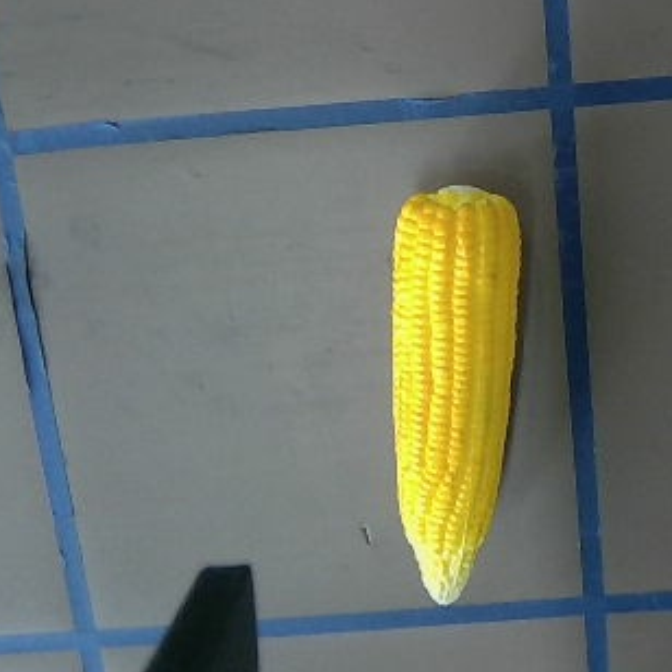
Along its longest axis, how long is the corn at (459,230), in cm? 18.0
